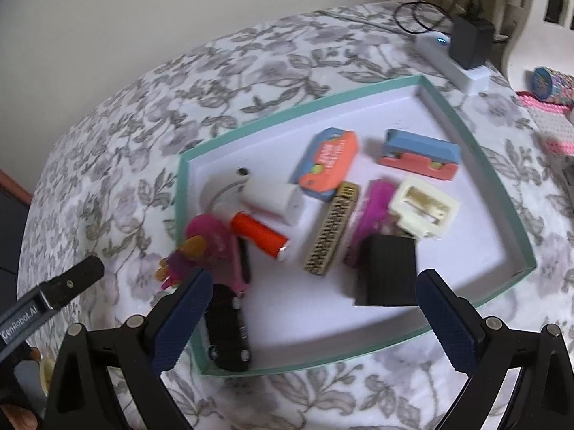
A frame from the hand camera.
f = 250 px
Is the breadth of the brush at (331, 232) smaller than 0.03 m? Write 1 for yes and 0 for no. 1
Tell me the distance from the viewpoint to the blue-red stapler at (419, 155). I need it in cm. Close to 19.4 cm.
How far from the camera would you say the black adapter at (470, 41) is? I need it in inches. The depth is 7.9 in.
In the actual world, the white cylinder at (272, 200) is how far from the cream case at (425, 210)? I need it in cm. Roughly 12.2 cm in a straight line.
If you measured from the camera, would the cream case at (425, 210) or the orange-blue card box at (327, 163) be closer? The cream case is nearer.
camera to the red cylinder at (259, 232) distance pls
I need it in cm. The depth is 19.9 cm.
